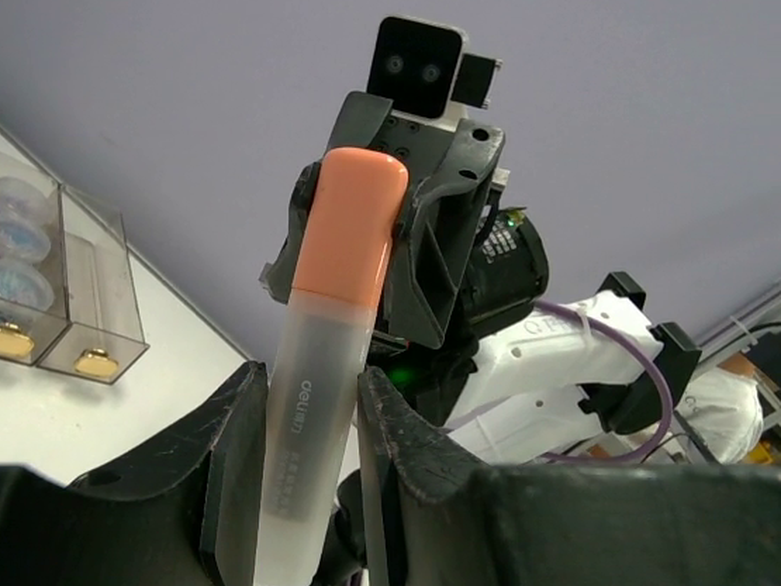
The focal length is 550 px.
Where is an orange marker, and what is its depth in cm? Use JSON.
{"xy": [360, 192], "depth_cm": 14.7}
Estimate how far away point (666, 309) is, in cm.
73.0
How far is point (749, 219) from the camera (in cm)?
67.5
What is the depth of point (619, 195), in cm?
68.5
